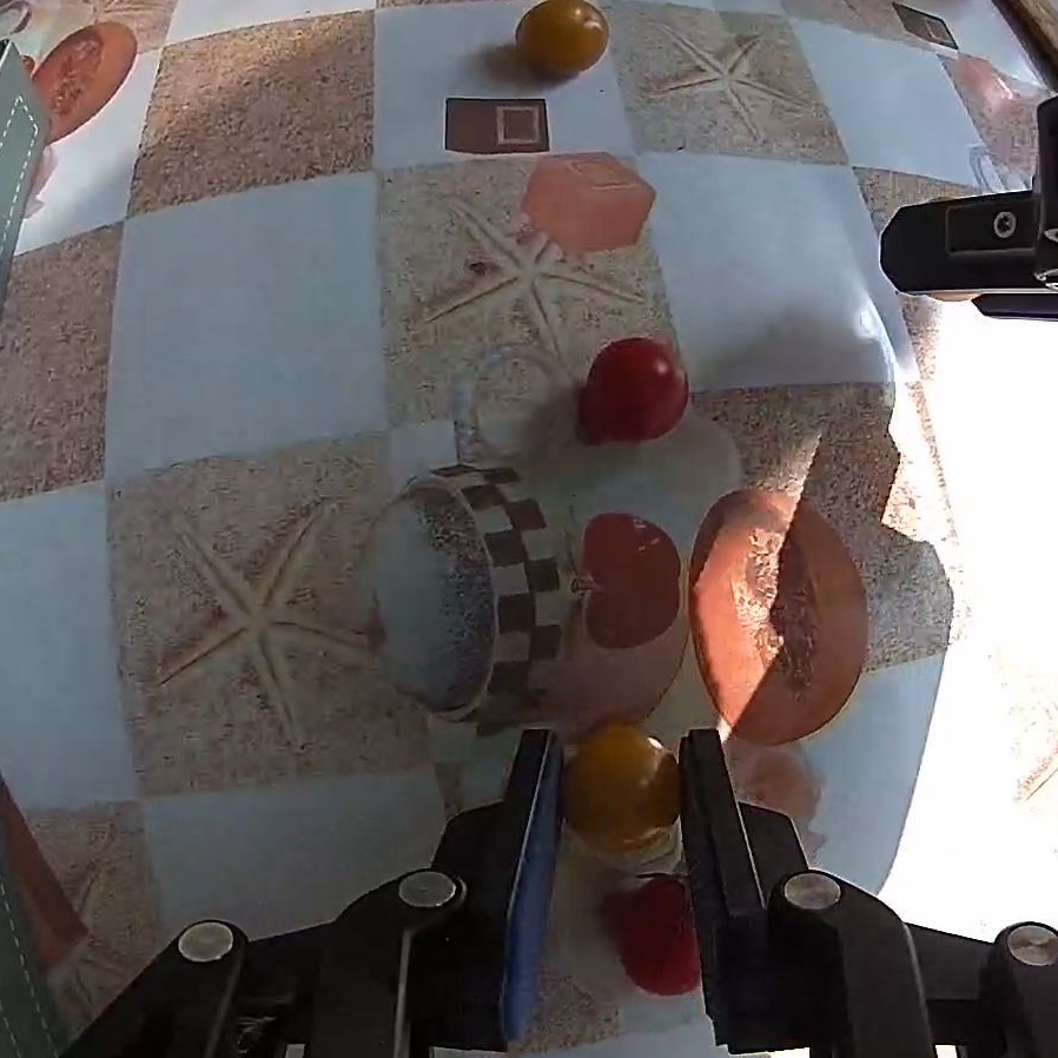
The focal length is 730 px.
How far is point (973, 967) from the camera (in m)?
0.07
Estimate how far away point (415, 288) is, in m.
0.14
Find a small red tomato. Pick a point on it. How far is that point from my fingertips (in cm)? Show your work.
Where the fingertips would meet: at (620, 753), depth: about 13.1 cm
Small red tomato: at (637, 384), depth: about 13.5 cm
Ahead = object depth - fingertip depth = 13.5 - 13.1 = 0.4 cm
Right of the fingertips: about 0.3 cm
Down from the fingertips: about -6.9 cm
Total distance = sqrt(ahead^2 + right^2 + down^2) = sqrt(0.4^2 + 0.3^2 + (-6.9)^2) = 6.9 cm
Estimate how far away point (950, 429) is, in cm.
16.9
